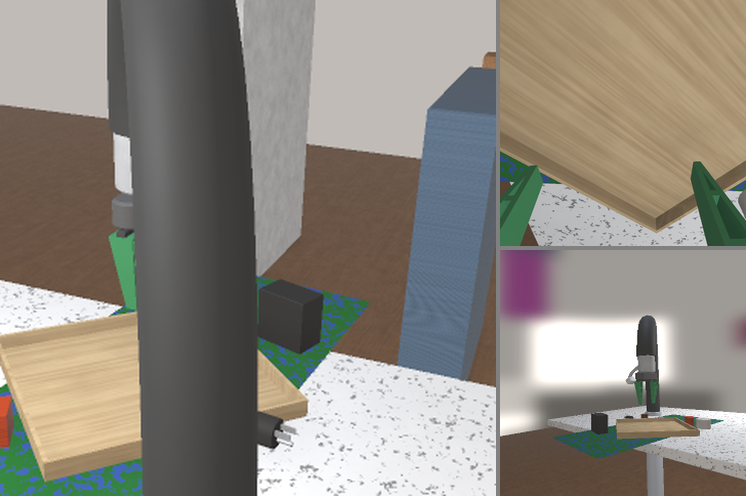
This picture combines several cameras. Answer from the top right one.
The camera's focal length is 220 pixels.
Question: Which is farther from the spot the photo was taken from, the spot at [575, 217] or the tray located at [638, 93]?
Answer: The spot at [575, 217].

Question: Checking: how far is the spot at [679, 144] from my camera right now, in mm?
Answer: Approx. 220 mm.

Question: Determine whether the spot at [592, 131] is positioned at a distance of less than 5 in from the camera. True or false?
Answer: False.

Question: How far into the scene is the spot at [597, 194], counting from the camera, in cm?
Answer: Approx. 24.9 cm.

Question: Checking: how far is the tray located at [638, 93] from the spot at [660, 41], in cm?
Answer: Approx. 4.6 cm.

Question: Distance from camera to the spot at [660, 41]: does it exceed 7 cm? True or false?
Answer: True.

